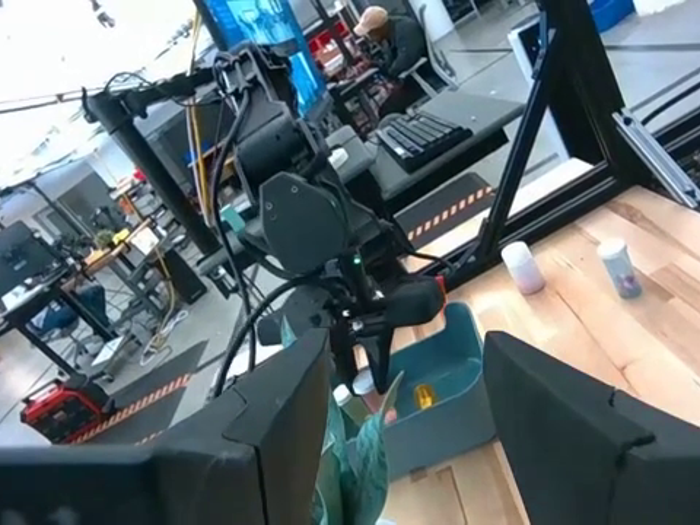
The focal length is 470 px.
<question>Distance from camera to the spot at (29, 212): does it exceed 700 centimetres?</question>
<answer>Nope</answer>
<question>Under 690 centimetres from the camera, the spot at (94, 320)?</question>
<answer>Yep</answer>
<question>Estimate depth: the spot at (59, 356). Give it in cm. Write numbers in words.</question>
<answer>Three hundred seventy-six centimetres</answer>
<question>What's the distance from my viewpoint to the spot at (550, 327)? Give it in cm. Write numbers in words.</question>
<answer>Fifty centimetres</answer>
